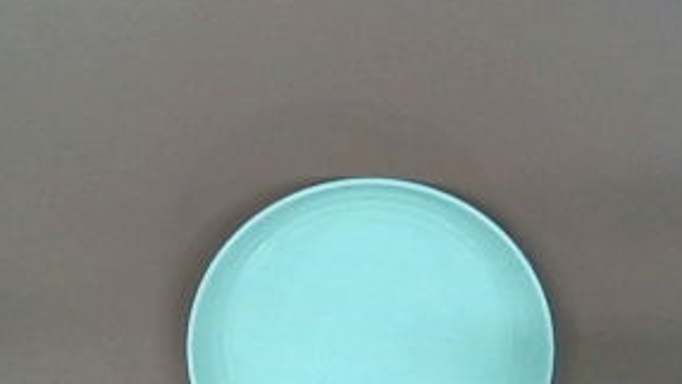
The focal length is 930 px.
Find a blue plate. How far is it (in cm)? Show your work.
Location: (370, 332)
Edge pixels: (189, 349), (552, 349)
Apparent size = 552 - 189 = 363 px
True size ~ 19.7 cm
Distance = focal length * true size / apparent size = 930 * 19.7 / 363 = 50.5 cm
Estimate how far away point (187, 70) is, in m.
0.49
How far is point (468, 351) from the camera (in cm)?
51.6
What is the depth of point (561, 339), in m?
0.52
